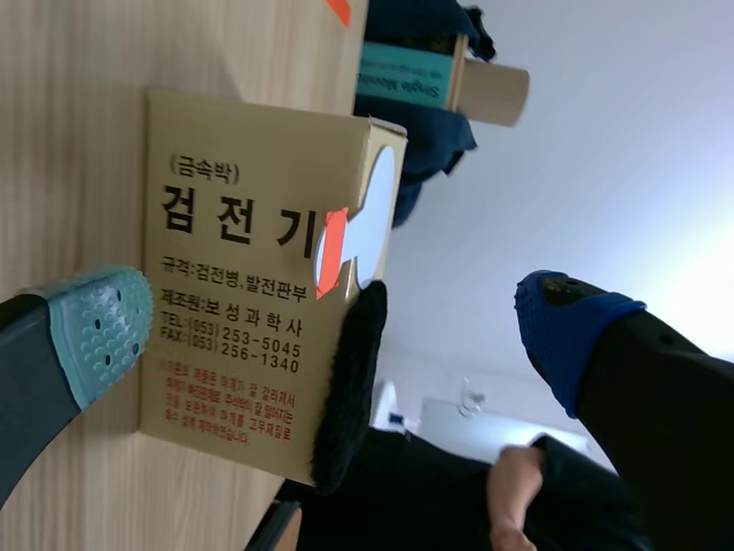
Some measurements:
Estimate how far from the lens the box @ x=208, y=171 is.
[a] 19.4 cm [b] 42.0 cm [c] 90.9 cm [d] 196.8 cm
[a] 19.4 cm
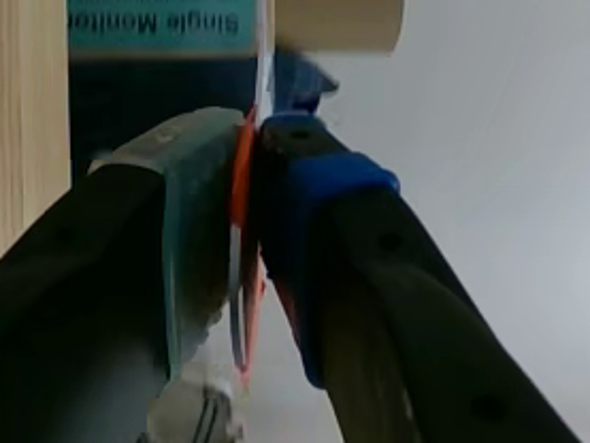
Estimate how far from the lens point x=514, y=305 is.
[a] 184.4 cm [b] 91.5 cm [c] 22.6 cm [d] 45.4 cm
[a] 184.4 cm
